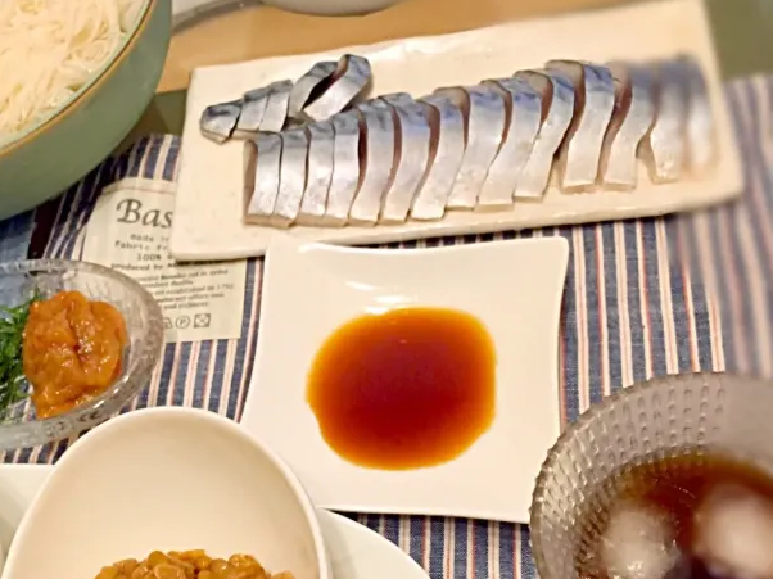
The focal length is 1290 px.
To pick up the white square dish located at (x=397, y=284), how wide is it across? 10.0 cm
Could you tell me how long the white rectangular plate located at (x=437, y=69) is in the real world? 19.7 cm
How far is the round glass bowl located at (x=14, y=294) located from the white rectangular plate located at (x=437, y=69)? 18.1 cm
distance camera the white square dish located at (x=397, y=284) 45.2 cm
